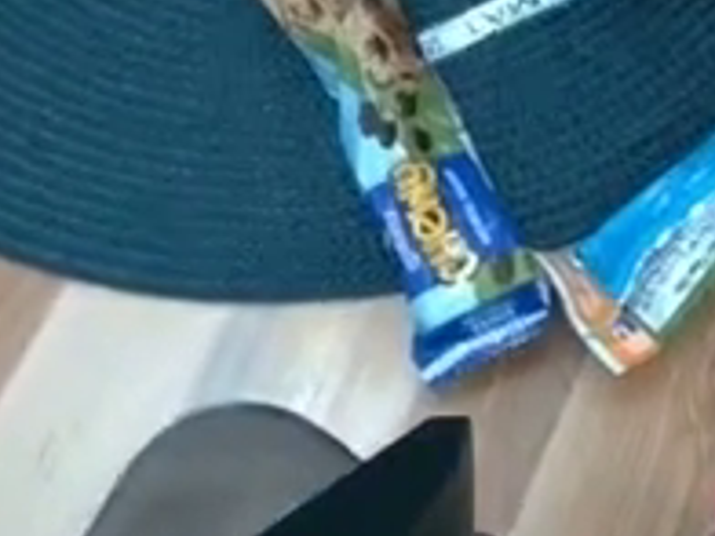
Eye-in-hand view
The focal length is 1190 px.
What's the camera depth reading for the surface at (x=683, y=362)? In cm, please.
29.4 cm
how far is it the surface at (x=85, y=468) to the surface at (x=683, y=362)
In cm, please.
15.1 cm
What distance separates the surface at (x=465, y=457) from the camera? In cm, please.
10.1 cm
